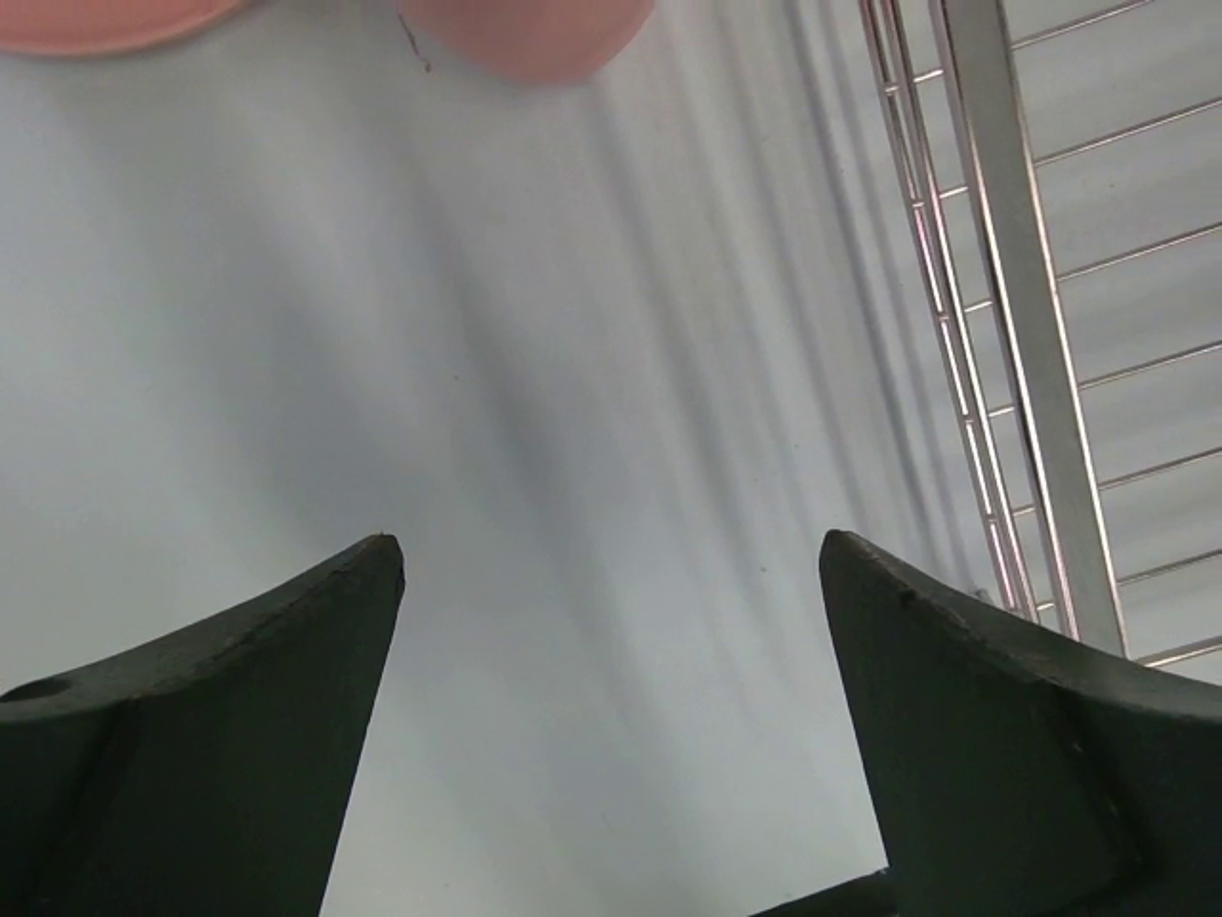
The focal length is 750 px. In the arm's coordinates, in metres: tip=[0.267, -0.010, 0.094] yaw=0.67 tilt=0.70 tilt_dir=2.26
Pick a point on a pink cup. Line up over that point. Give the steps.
Pink cup: pixel (524, 39)
Going straight down, the gripper lands at: (616, 469)
Gap right in the image ~ -0.024 m
Gap up in the image ~ 0.122 m
Image right, in the arm's axes = (cos(yaw), sin(yaw)) = (cos(0.67), sin(0.67)) = (0.784, 0.621)
Image up, in the arm's axes = (-sin(yaw), cos(yaw)) = (-0.621, 0.784)
Move = gap right * image right + gap up * image up = -0.024 * (0.784, 0.621) + 0.122 * (-0.621, 0.784) = (-0.095, 0.081) m
Goal = tip + move = (0.267, -0.010) + (-0.095, 0.081) = (0.172, 0.071) m
Distance to move = sqrt((-0.095)**2 + 0.081**2) = 0.125 m
Lined up before the move (within 0.02 m)? 0.125 >= 0.02, so no
